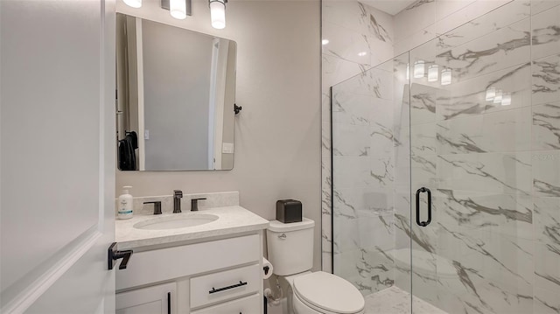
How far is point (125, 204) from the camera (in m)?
1.316
